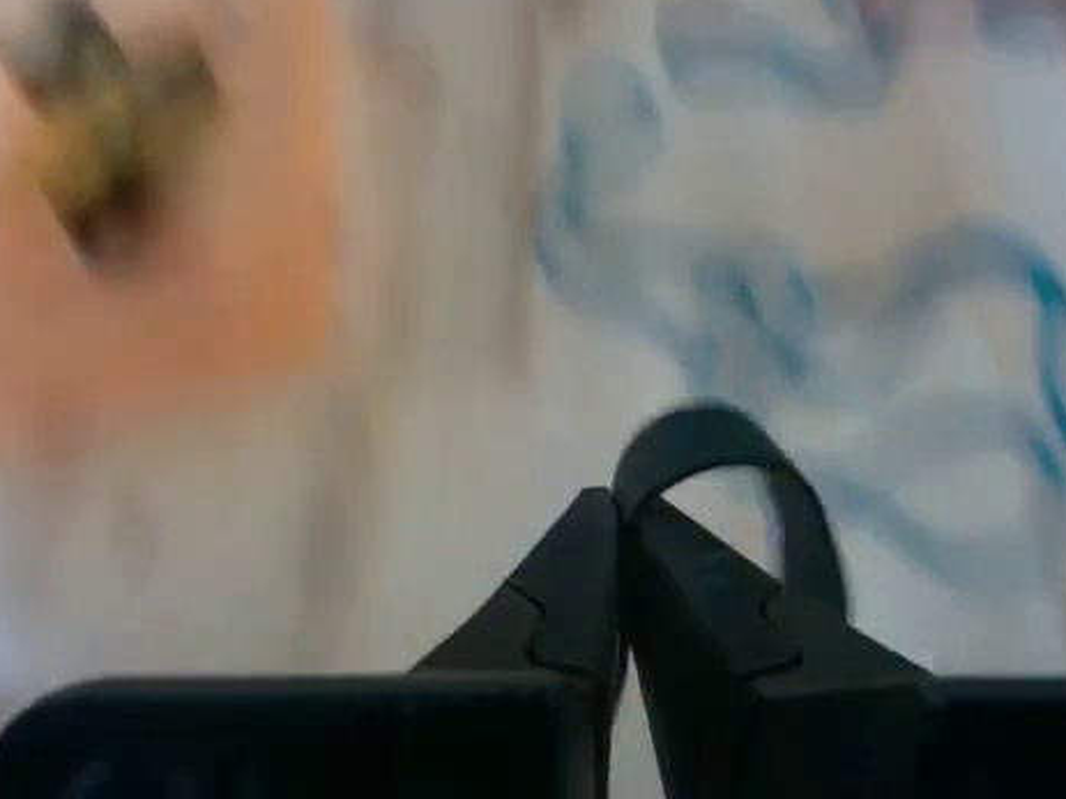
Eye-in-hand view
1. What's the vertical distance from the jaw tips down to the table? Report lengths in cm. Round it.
about 9 cm
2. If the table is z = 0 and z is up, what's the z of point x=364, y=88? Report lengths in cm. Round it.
about 0 cm
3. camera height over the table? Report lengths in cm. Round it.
about 20 cm
